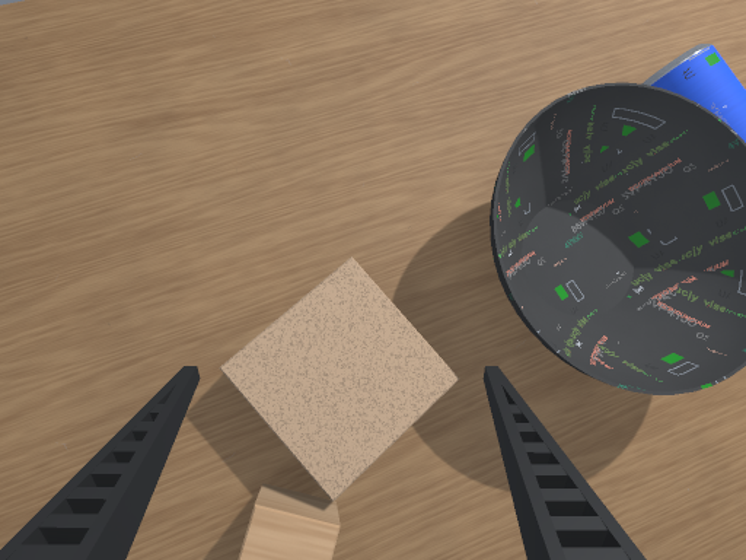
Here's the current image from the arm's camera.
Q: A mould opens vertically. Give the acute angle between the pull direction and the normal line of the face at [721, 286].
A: 57 degrees
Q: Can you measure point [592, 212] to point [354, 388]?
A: 199 millimeters
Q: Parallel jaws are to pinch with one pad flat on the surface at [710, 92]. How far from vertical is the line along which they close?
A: 24 degrees
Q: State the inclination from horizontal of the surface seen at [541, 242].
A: 0 degrees
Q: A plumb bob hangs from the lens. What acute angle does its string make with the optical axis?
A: 12 degrees
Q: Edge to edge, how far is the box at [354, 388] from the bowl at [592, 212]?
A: 46 millimeters
